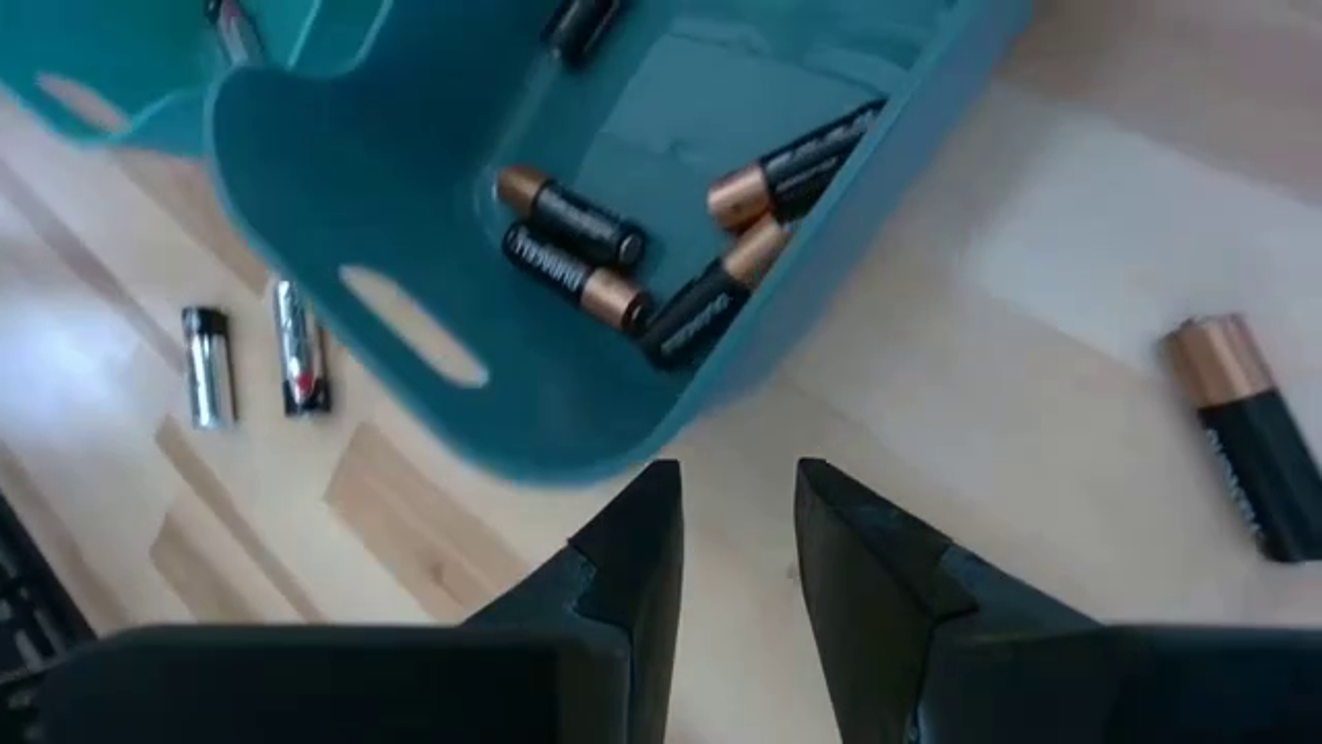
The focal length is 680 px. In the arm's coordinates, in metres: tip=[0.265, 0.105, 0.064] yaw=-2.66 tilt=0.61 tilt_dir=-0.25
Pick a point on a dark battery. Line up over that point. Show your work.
Dark battery: pixel (1240, 432)
Where the gripper would land: (834, 461)
Offset right in the picture ≈ 0.080 m
Offset up in the picture ≈ 0.009 m
Picture right, in the arm's axes = (cos(yaw), sin(yaw)) = (cos(-2.66), sin(-2.66)) = (-0.886, -0.463)
Picture up, in the arm's axes = (-sin(yaw), cos(yaw)) = (0.463, -0.886)
Move = offset right · picture right + offset up · picture up = 0.080 · (-0.886, -0.463) + 0.009 · (0.463, -0.886) = (-0.067, -0.045) m
New position = tip + move = (0.265, 0.105) + (-0.067, -0.045) = (0.198, 0.060) m
Length of the move = √((-0.067)² + (-0.045)²) = 0.081 m
Already lined up (within 0.02 m)? 0.081 ≥ 0.02, so no
